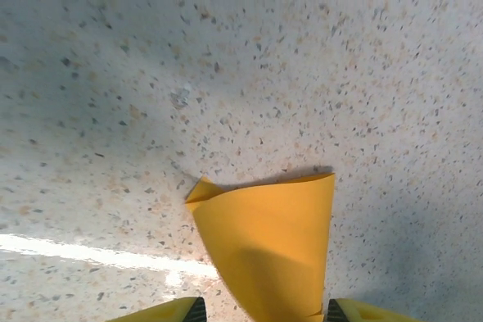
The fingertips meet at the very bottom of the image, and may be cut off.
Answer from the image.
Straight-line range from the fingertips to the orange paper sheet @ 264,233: eight centimetres.
